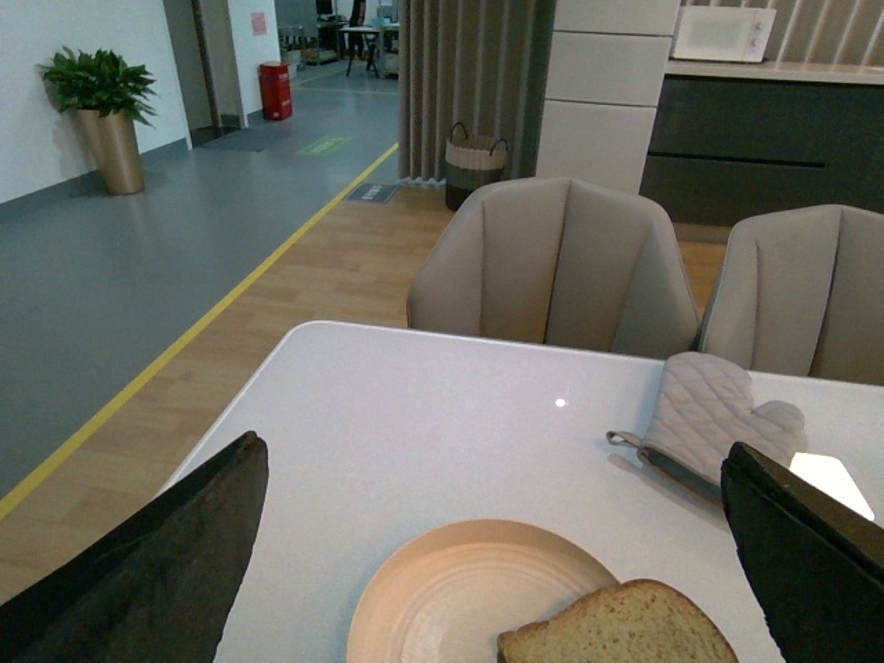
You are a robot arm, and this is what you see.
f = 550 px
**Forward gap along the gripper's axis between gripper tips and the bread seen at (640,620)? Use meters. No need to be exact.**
approximately 0.16 m

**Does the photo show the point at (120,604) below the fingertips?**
yes

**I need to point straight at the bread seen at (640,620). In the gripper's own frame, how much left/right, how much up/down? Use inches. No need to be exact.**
right: 5 in and down: 12 in

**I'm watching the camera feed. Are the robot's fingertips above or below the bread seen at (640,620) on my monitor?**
above

